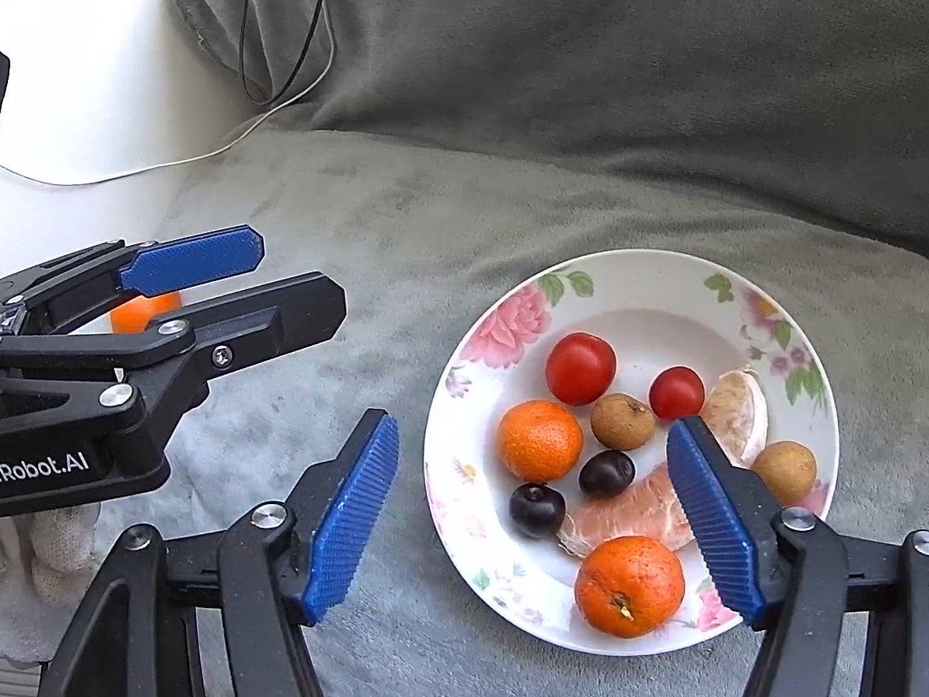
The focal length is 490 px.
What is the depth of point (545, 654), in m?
0.175
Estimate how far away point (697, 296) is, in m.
0.215
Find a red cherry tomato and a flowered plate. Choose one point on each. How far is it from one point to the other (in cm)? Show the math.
Red cherry tomato: pixel (580, 365), depth ≈ 20.9 cm
Flowered plate: pixel (664, 308), depth ≈ 22.2 cm
Offset across the image ≈ 4.8 cm
Depth offset = 22.2 − 20.9 = 1.3 cm
Straight-line distance = √(offset across the image² + depth offset²) = √(4.8² + 1.3²) = 5.0 cm
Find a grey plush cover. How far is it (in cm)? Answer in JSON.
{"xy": [860, 38], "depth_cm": 14.8}
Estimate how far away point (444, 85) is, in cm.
29.9
